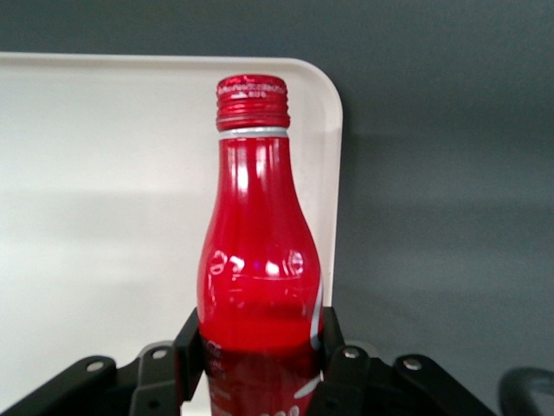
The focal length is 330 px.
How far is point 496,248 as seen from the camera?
0.220 meters

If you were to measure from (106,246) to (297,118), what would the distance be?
159 millimetres

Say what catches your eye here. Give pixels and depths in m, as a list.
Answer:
- small slim red coke bottle [258, 260]: 0.115 m

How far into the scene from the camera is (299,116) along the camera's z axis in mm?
217

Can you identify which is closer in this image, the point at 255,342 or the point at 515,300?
the point at 255,342

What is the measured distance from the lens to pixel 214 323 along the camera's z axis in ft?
0.393

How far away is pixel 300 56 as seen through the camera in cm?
21.3

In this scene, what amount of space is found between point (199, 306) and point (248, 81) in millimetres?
84

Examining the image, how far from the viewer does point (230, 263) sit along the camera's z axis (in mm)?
116

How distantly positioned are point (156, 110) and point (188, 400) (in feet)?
0.580

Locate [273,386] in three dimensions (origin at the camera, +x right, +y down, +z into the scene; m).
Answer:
(-0.003, 0.064, 0.119)

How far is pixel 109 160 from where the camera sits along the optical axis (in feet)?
0.743

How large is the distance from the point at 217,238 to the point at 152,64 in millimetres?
154

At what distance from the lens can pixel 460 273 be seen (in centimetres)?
22.3

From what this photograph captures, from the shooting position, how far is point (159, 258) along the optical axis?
232mm

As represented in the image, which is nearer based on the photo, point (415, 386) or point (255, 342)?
point (415, 386)

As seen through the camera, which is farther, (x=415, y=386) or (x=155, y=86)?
(x=155, y=86)

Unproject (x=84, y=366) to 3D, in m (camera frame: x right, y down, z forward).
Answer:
(-0.059, 0.047, 0.099)
